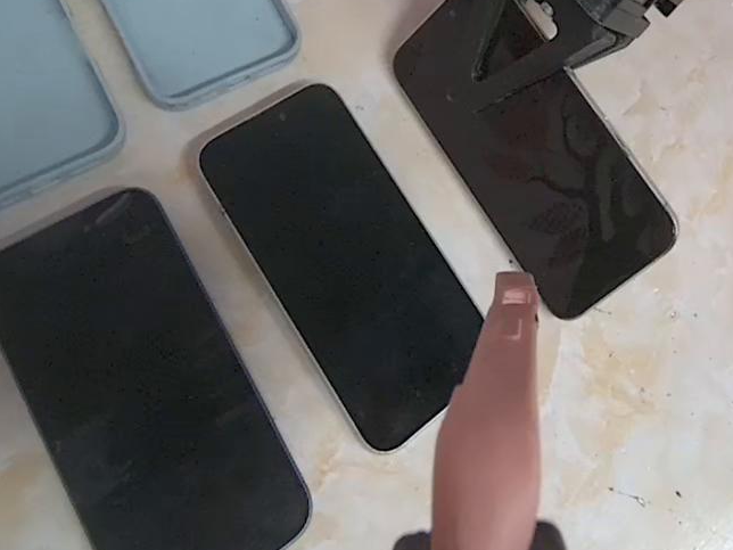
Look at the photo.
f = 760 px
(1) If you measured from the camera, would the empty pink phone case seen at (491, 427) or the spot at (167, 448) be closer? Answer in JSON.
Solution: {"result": "empty pink phone case seen at (491, 427)"}
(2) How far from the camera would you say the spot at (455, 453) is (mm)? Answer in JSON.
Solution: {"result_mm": 89}
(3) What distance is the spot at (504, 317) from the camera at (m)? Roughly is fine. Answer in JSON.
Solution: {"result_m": 0.11}
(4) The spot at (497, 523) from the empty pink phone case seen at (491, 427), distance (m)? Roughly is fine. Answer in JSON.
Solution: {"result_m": 0.01}
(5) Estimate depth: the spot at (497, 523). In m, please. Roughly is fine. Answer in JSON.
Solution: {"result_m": 0.08}
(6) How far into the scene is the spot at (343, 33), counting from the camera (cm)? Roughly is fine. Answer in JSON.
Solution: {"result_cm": 37}
